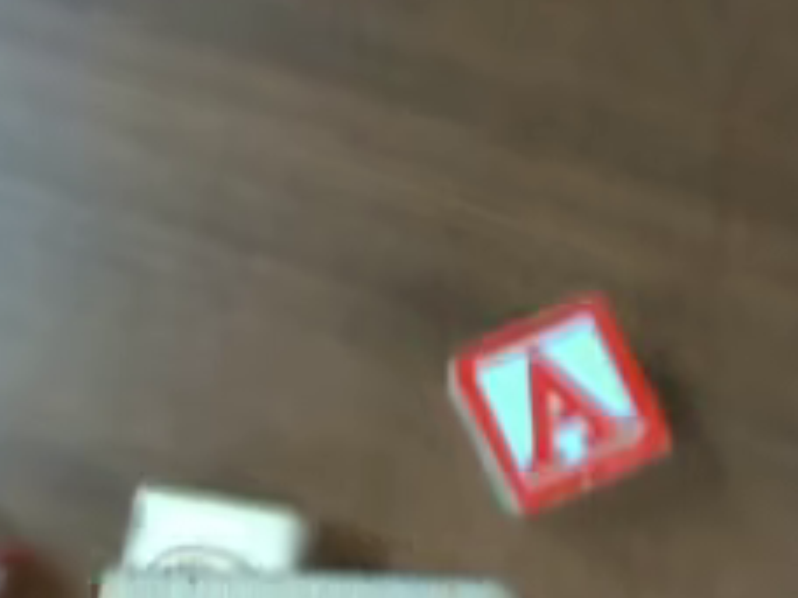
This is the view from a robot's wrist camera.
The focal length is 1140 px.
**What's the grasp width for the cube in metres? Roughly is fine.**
Approximately 0.03 m

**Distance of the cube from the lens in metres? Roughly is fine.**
Approximately 0.20 m

